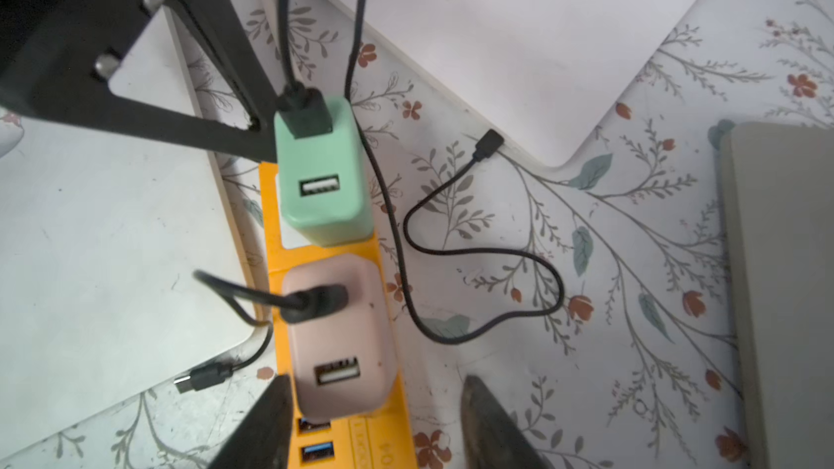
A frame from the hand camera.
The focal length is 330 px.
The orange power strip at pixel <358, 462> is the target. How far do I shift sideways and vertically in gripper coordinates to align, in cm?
The in-plane displacement from the gripper axis to the orange power strip at pixel <358, 462> amounts to 0.8 centimeters to the left and 4.8 centimeters down.
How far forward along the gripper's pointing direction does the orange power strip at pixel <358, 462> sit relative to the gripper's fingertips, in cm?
0.9 centimeters forward.
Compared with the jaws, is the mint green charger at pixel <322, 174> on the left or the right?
For the mint green charger at pixel <322, 174>, it's left.
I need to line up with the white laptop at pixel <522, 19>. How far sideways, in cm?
Roughly 7.9 centimeters to the right for the white laptop at pixel <522, 19>.
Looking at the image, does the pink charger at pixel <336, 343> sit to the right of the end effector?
no
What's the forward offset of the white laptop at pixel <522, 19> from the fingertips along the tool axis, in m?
Something like 0.148 meters.
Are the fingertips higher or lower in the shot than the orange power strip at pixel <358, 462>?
The fingertips are higher in the shot.
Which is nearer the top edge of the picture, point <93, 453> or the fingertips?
The fingertips are closer to the top edge than point <93, 453>.
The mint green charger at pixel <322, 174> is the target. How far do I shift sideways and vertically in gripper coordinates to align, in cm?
The in-plane displacement from the gripper axis to the mint green charger at pixel <322, 174> amounts to 1.8 centimeters to the left and 5.1 centimeters up.
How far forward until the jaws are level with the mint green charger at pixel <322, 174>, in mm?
Around 33 millimeters to go.
